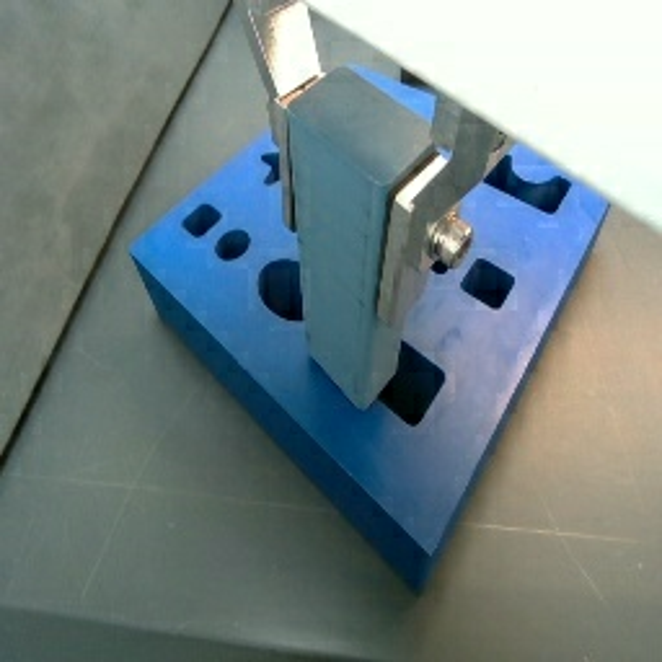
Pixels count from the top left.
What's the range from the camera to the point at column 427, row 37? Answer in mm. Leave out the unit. 79
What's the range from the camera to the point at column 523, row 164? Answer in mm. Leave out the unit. 269
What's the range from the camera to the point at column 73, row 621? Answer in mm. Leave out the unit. 203
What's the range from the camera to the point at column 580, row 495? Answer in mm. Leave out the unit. 210
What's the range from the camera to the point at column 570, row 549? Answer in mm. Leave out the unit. 198
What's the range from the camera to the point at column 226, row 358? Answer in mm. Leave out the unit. 224
